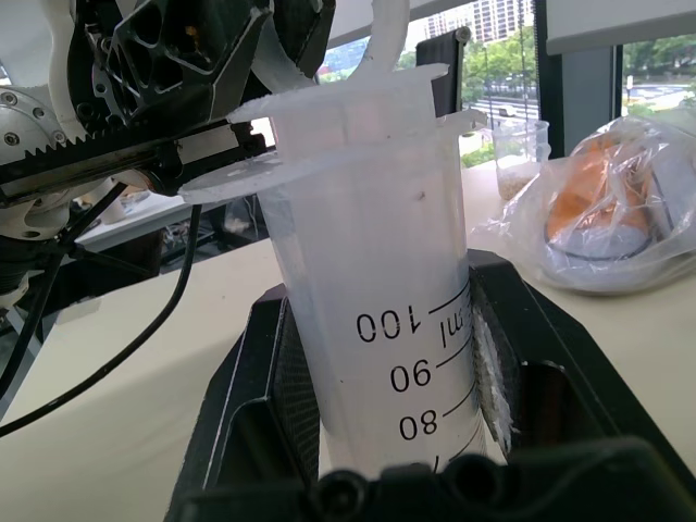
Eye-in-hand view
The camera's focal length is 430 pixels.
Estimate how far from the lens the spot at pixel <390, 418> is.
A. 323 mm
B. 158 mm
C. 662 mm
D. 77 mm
D

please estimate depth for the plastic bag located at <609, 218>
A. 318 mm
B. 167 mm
A

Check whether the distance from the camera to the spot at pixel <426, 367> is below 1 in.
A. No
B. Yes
A

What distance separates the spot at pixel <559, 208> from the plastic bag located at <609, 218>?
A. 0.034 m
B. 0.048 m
B

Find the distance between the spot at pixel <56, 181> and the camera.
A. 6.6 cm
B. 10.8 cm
B

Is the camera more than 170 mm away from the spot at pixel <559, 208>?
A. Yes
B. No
A

